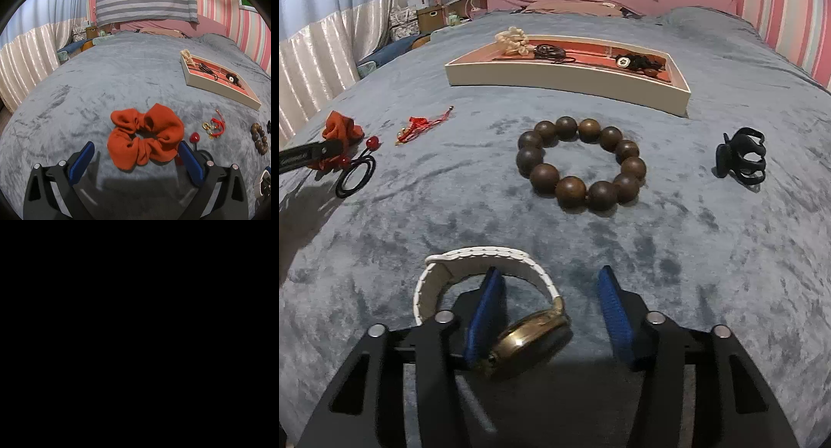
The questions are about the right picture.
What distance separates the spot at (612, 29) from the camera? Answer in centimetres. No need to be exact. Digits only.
64
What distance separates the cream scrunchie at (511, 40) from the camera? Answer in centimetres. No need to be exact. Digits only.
35
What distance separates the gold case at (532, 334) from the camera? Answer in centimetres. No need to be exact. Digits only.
8
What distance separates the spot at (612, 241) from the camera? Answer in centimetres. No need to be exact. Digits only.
14
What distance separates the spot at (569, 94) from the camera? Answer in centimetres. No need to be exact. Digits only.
25
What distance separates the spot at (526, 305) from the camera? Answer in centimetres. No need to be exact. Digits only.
12
